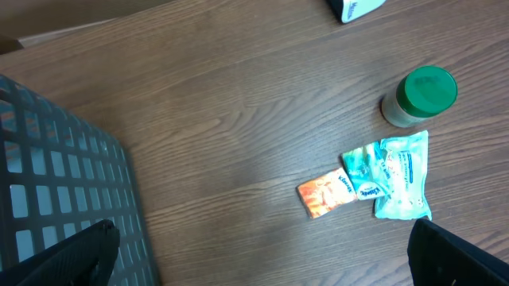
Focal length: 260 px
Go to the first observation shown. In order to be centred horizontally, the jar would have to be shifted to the left.
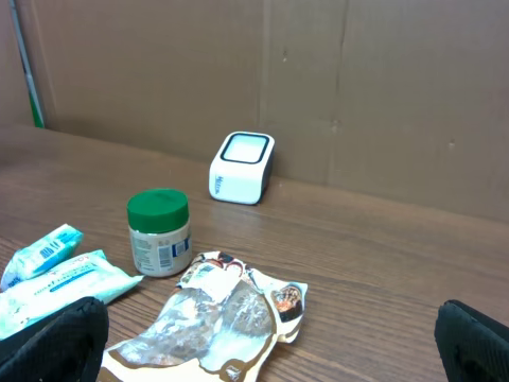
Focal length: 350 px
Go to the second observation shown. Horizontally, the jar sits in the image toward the left.
